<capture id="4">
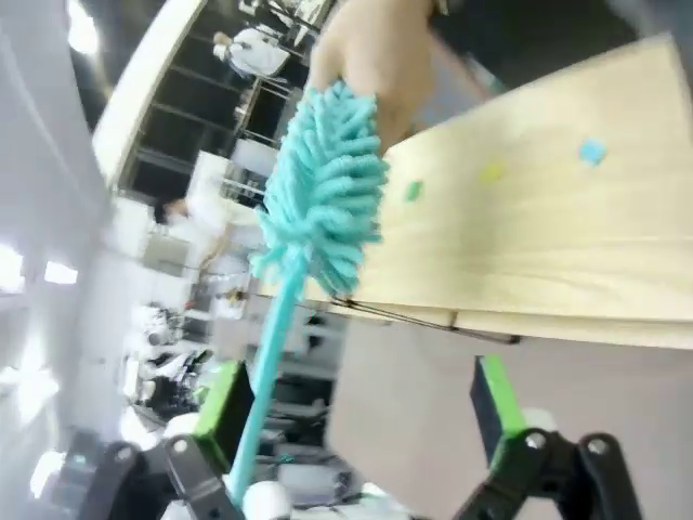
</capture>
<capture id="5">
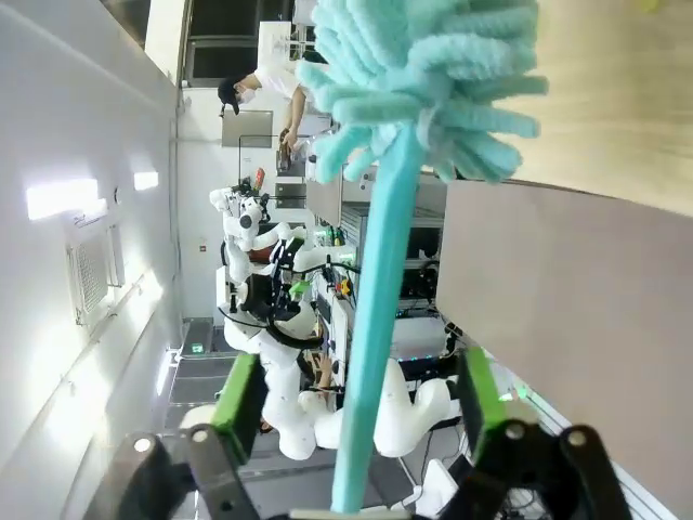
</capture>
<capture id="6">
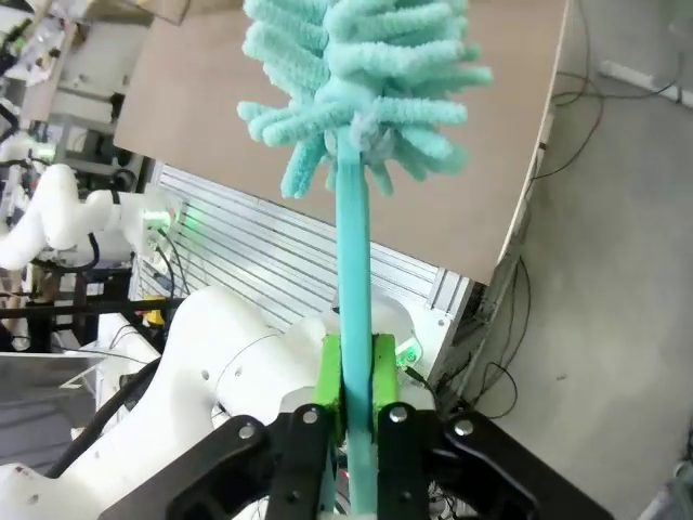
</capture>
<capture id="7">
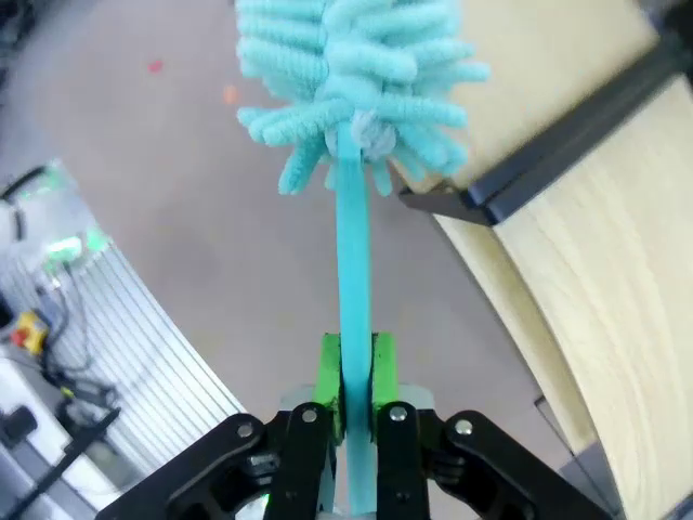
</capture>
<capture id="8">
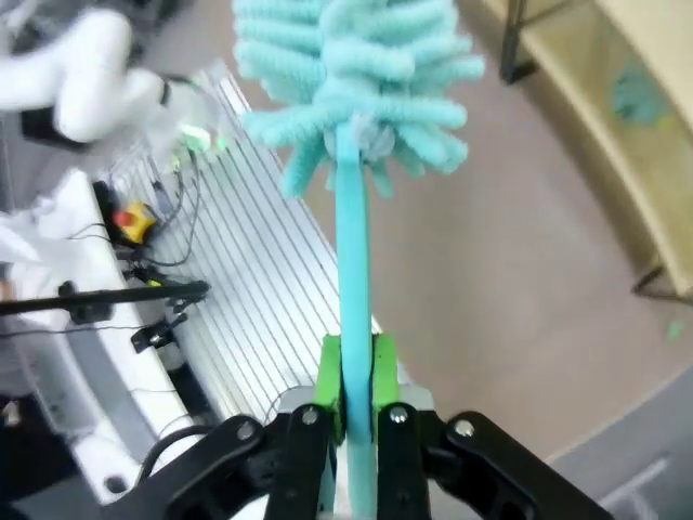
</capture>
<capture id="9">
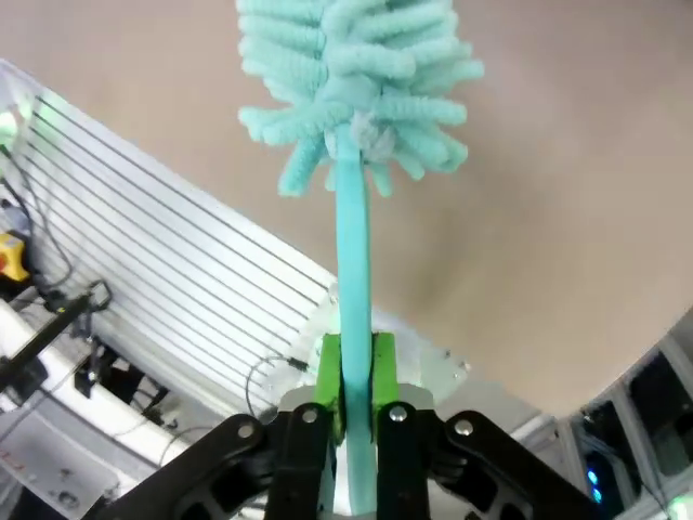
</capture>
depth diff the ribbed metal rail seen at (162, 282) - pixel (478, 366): 0.21 meters.
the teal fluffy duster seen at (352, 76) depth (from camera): 0.10 meters.
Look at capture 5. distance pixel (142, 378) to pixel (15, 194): 2.88 meters.
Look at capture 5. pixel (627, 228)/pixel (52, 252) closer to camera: Pixel (627, 228).
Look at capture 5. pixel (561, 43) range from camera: 0.20 meters.
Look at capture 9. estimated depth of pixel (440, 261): 0.32 meters.
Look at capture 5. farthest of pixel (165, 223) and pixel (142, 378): Pixel (165, 223).
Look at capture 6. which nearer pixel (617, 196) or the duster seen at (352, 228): The duster seen at (352, 228).
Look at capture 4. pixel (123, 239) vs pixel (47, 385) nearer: Pixel (47, 385).
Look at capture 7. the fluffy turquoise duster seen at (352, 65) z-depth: 0.10 meters.
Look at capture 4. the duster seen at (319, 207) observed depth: 0.22 meters.
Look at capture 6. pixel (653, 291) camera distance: 1.03 meters.
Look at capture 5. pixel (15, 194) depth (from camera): 1.76 meters.
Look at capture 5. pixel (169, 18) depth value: 4.33 meters.
